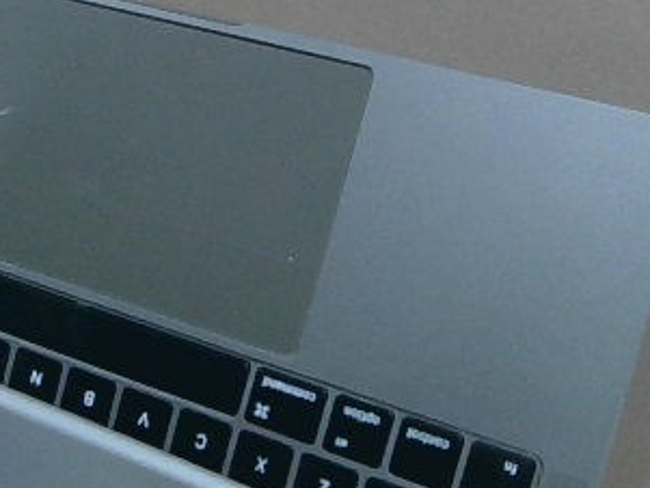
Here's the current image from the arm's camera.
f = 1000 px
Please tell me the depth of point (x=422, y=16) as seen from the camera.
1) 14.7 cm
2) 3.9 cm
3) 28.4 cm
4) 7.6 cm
3) 28.4 cm
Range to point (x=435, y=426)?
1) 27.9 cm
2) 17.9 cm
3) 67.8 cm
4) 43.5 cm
1) 27.9 cm
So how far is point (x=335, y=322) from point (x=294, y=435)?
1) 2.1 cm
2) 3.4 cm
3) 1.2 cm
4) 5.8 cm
2) 3.4 cm
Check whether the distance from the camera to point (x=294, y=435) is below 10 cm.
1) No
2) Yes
1) No
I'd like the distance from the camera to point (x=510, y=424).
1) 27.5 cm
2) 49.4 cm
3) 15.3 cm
1) 27.5 cm
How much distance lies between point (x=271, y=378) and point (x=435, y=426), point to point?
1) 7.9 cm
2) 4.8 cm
2) 4.8 cm
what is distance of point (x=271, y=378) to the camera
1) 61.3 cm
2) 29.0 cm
2) 29.0 cm
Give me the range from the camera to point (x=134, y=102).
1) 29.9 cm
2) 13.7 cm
1) 29.9 cm
